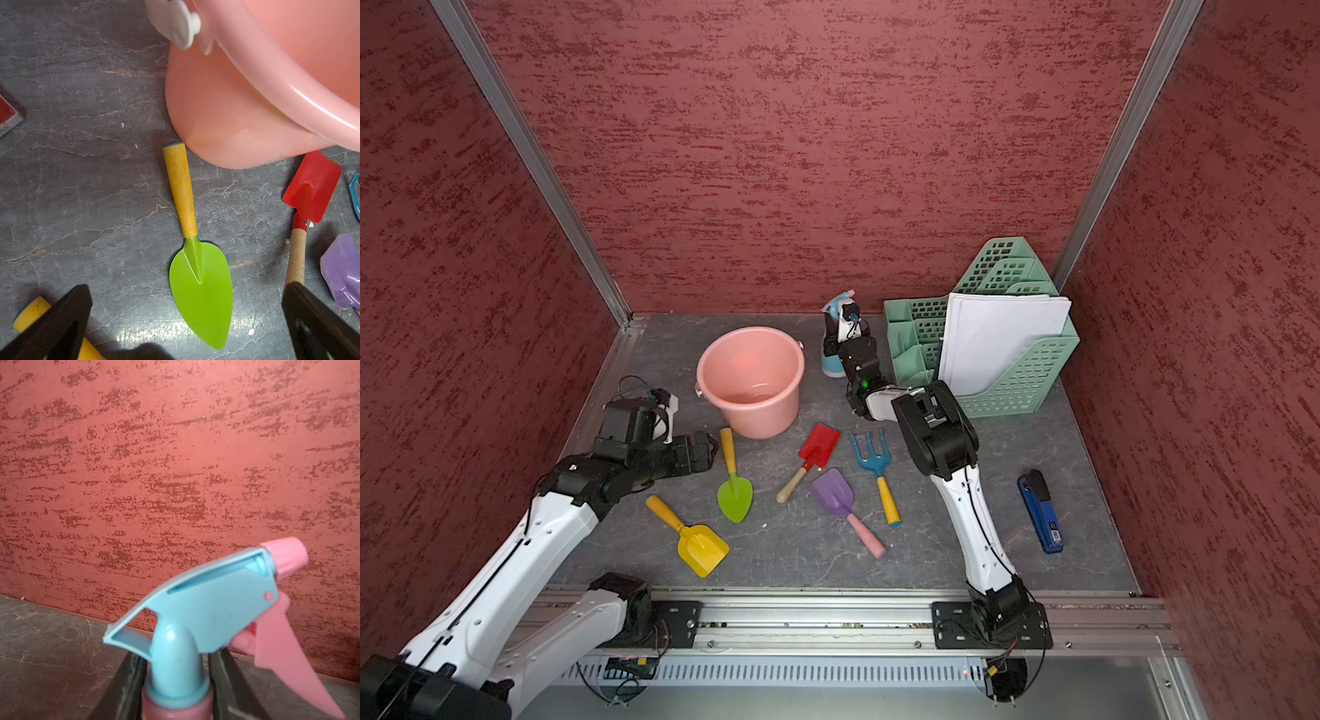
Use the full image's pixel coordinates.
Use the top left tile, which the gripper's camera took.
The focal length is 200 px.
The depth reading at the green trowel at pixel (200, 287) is 23.4 cm.
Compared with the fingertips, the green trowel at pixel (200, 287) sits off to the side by 1.6 cm right.
